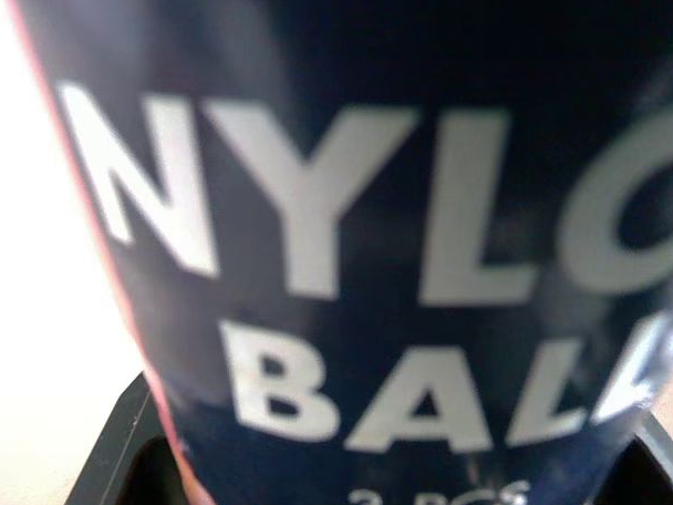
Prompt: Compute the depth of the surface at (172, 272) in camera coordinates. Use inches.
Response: Approximately 1.9 inches.

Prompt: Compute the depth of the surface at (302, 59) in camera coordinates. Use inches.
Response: Approximately 1.4 inches.

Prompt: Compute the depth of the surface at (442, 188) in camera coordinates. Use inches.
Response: Approximately 1.5 inches.

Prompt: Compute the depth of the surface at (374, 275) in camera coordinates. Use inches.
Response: Approximately 1.7 inches.

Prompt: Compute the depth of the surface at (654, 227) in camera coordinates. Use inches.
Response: Approximately 1.6 inches.

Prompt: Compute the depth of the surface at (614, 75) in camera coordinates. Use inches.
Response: Approximately 1.4 inches.

